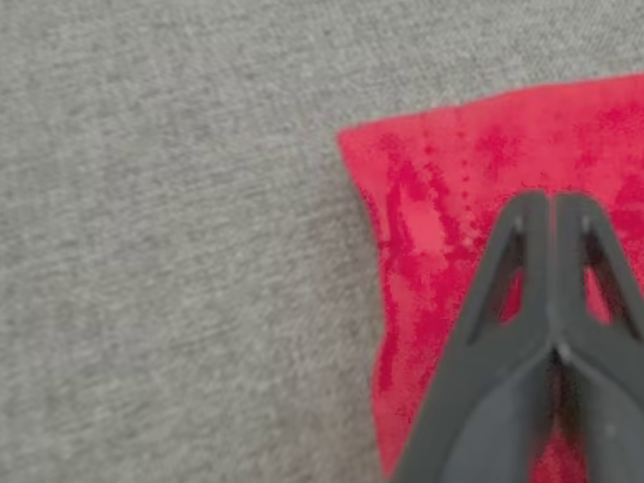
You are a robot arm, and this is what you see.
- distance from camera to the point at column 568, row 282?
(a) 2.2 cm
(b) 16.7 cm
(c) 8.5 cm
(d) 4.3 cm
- c
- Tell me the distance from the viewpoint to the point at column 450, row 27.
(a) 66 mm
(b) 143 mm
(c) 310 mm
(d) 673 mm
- b
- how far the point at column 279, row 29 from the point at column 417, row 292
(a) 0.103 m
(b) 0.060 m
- b
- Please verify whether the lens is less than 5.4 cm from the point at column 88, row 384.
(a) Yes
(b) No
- b
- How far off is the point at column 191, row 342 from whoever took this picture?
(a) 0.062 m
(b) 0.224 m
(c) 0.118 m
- c
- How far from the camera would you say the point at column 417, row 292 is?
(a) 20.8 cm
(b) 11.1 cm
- b
